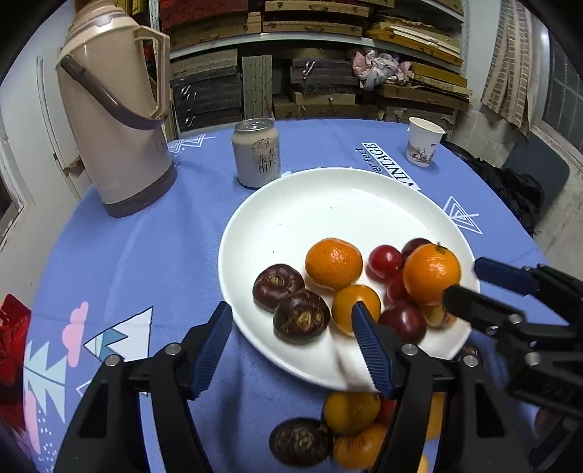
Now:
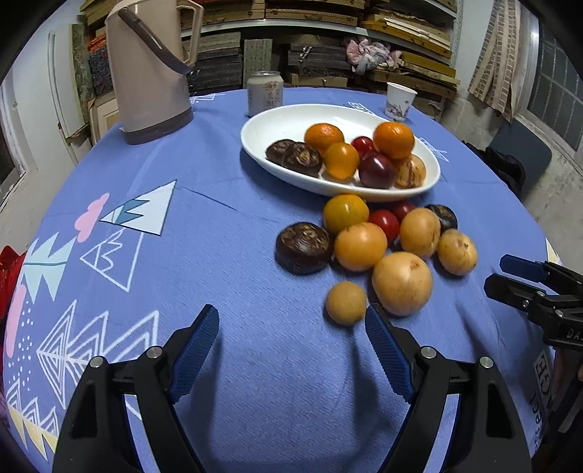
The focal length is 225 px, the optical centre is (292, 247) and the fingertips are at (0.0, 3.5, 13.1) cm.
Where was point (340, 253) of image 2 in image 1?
[338, 459]
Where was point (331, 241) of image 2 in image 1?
[330, 444]
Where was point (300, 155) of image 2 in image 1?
[298, 320]
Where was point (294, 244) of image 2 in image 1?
[289, 453]
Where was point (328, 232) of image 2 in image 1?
[328, 431]
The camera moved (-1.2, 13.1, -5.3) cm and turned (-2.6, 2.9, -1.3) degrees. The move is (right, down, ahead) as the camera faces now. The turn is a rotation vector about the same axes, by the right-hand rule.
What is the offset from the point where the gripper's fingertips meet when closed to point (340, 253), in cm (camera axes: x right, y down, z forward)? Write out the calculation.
Match in image 1: (338, 459)
Lens distortion: too large to triangulate
Depth by eye ≈ 15.5 cm
Right of the camera = (x − centre x) × depth ÷ focal length = (340 − 292) × 15.5 ÷ 225 = 3.3 cm
Down from the camera = (y − centre y) × depth ÷ focal length = (253 − 247) × 15.5 ÷ 225 = 0.4 cm
From the fingertips = (right, down, depth) − fingertips = (3.3, 0.4, 15.5) − (0.0, 3.5, 13.1) = (3.3, -3.1, 2.4) cm
Between the fingers? no
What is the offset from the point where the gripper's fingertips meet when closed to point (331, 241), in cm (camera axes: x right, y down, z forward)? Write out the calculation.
Match in image 1: (330, 444)
Lens distortion: too large to triangulate
Depth by eye ≈ 16.7 cm
Right of the camera = (x − centre x) × depth ÷ focal length = (331 − 292) × 16.7 ÷ 225 = 2.9 cm
Down from the camera = (y − centre y) × depth ÷ focal length = (241 − 247) × 16.7 ÷ 225 = -0.4 cm
From the fingertips = (right, down, depth) − fingertips = (2.9, -0.4, 16.7) − (0.0, 3.5, 13.1) = (2.9, -3.9, 3.6) cm
Between the fingers? no
